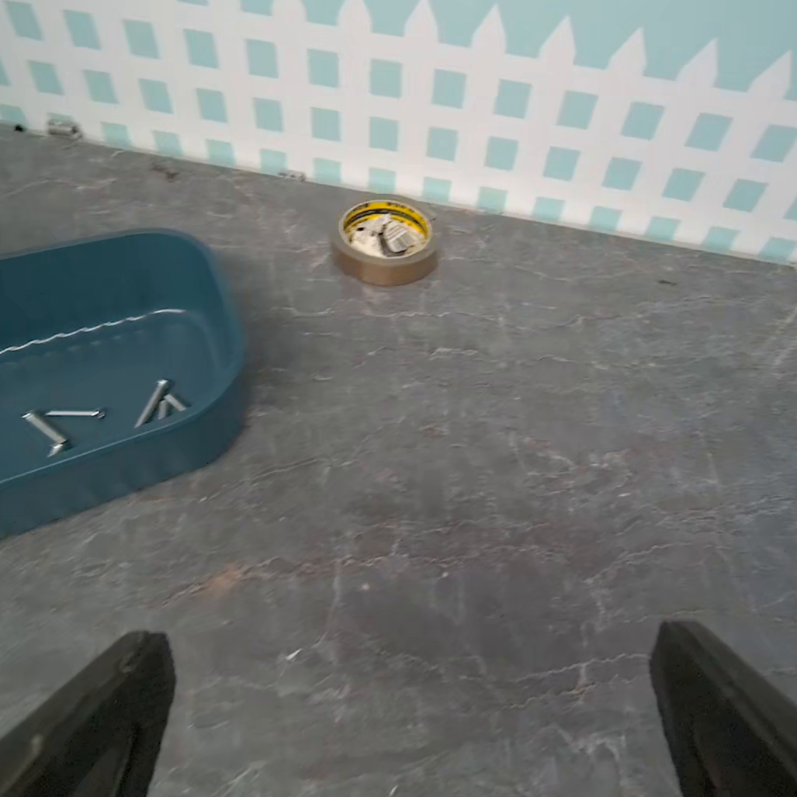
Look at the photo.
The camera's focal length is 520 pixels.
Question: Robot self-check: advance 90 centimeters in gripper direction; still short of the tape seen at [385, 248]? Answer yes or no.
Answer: No

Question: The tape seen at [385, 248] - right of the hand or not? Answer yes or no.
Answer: No

